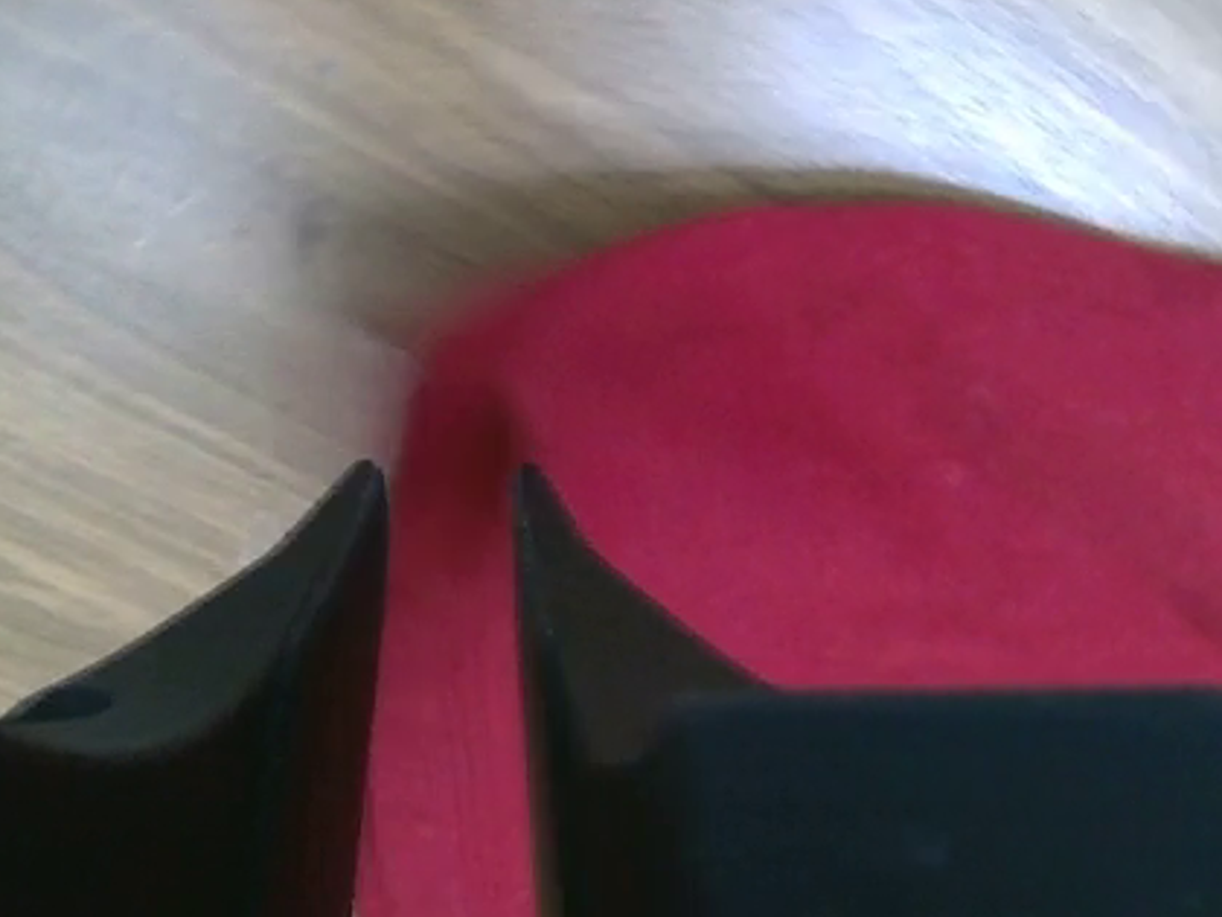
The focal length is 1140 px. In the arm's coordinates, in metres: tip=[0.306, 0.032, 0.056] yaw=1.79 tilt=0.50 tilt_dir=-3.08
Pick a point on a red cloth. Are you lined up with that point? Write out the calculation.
Red cloth: at (900, 443)
Spot straight below the gripper: (429, 363)
Gap right in the image ≈ 0.082 m
Gap up in the image ≈ -0.017 m
Image right, in the arm's axes = (cos(yaw), sin(yaw)) = (cos(1.79), sin(1.79)) = (-0.217, 0.976)
Image up, in the arm's axes = (-sin(yaw), cos(yaw)) = (-0.976, -0.217)
Move = gap right * image right + gap up * image up = 0.082 * (-0.217, 0.976) + (-0.017) * (-0.976, -0.217) = (-0.001, 0.084) m
New position = tip + move = (0.306, 0.032) + (-0.001, 0.084) = (0.305, 0.116) m
Distance to move = sqrt((-0.001)^2 + 0.084^2) = 0.084 m
Lined up (within 0.02 m)? 0.084 >= 0.02, so no
